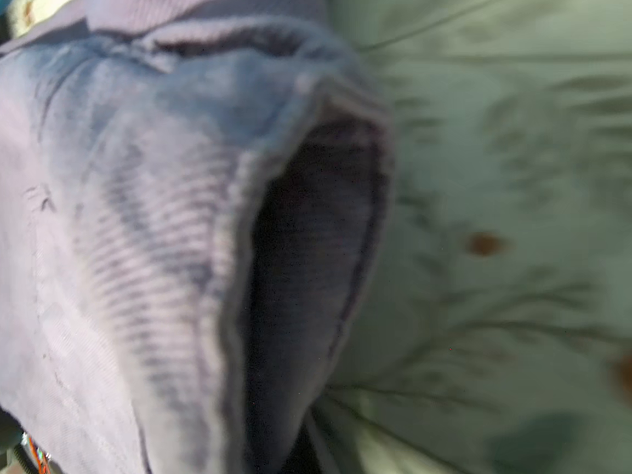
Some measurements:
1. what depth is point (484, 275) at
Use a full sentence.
Point (484, 275) appears at a camera distance of 8.5 centimeters.
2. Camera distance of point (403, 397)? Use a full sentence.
Point (403, 397) sits 10.4 centimeters from the camera.
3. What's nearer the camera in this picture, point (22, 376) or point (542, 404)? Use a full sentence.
The nearer to the camera, of point (22, 376) and point (542, 404), is point (542, 404).
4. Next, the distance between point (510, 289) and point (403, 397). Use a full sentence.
Point (510, 289) and point (403, 397) are 3.9 centimeters apart.
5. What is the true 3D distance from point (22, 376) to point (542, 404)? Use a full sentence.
The vector from point (22, 376) to point (542, 404) has a length of 27.1 centimeters.
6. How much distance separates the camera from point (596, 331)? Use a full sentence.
Point (596, 331) has a depth from the camera of 7.8 centimeters.
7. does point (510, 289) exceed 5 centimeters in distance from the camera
Yes.
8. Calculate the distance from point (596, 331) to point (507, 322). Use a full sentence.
Measured in 3D, the distance from point (596, 331) to point (507, 322) is 1.4 centimeters.
